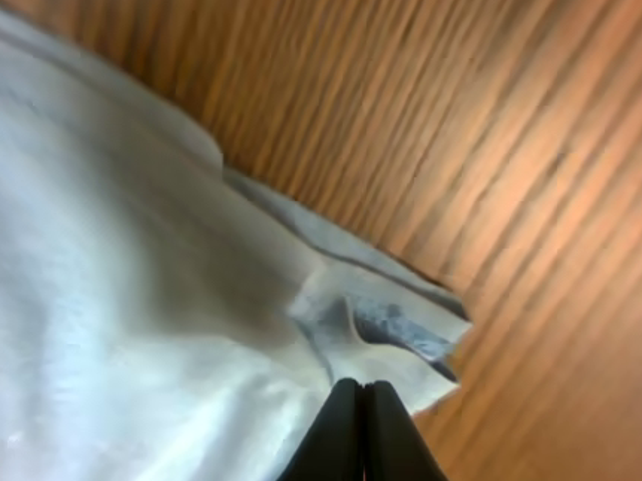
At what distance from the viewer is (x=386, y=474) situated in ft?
0.194

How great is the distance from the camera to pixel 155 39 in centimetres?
9.8

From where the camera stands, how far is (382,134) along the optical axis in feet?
0.364

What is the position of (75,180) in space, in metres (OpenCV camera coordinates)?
(-0.054, -0.013, 0.110)

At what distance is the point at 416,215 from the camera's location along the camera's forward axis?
122 millimetres

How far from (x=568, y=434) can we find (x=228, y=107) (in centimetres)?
16.3

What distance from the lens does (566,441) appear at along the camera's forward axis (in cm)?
17.3

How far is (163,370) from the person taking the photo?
134 mm

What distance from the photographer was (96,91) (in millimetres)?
101

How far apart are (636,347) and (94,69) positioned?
0.175 meters

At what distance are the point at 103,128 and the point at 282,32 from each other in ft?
0.141

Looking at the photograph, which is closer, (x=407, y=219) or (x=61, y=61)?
(x=61, y=61)

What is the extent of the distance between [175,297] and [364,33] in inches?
3.07

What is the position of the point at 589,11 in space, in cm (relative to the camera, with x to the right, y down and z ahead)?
(6.0, -5.1, 10.1)

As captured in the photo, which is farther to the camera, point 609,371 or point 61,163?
point 609,371

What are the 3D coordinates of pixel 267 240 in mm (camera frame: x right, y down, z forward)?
(-13, 0, 122)

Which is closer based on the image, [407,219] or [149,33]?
[149,33]

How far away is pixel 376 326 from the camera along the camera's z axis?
13.8cm

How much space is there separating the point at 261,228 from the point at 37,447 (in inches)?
3.66

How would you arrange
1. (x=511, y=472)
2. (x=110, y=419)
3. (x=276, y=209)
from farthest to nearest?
(x=511, y=472) → (x=110, y=419) → (x=276, y=209)

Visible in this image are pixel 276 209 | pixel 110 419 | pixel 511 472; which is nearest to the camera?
pixel 276 209

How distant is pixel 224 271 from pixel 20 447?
8.1 centimetres

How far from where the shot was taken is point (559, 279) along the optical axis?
13.6 cm
